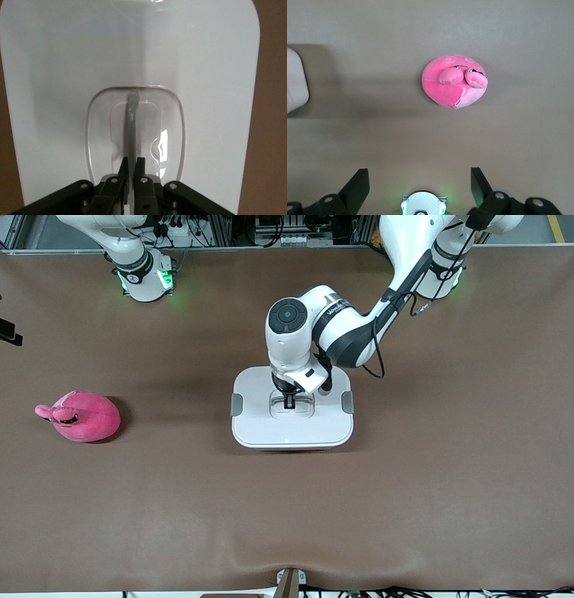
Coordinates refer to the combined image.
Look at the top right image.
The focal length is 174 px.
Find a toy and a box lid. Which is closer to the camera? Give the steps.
Toy: pixel (454, 87), depth ≈ 43.7 cm
Box lid: pixel (296, 80), depth ≈ 52.6 cm
Depths: 43.7 < 52.6
Closer: toy
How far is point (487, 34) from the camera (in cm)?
53.1
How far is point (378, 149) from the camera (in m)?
0.667
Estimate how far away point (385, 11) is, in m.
0.523
